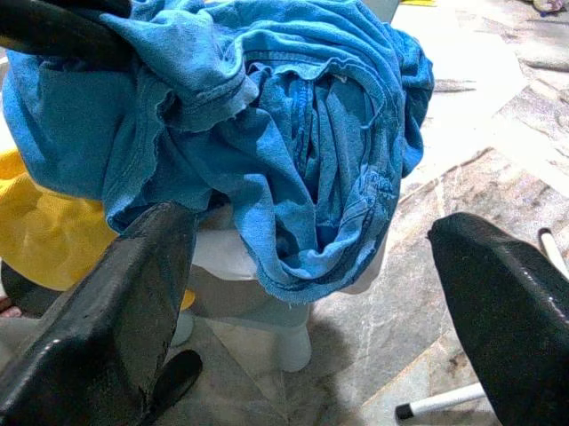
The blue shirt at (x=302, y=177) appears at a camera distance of 0.23 m.
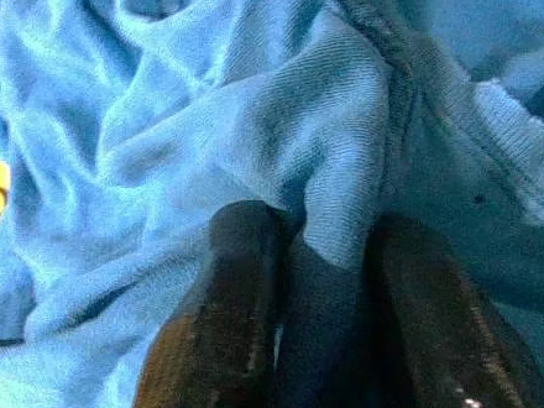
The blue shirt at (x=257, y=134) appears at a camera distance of 0.09 m.
